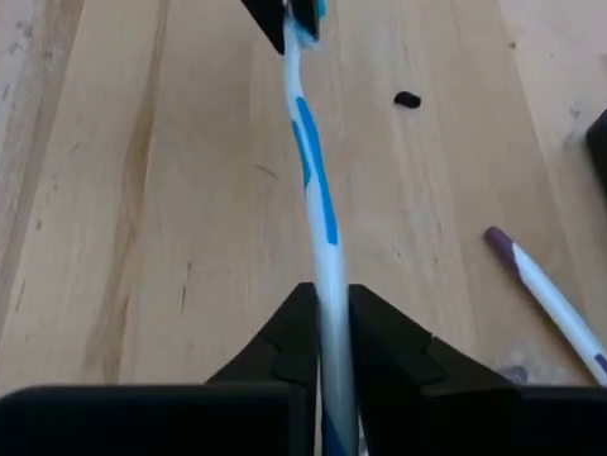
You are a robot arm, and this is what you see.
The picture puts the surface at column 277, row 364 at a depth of 0.063 m.
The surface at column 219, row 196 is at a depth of 0.177 m.
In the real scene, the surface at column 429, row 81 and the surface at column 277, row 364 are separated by 0.186 m, point to point.
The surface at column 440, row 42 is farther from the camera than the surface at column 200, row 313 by 0.060 m.
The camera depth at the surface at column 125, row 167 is 0.180 m.
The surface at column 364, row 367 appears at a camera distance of 0.081 m.
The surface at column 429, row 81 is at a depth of 0.208 m.
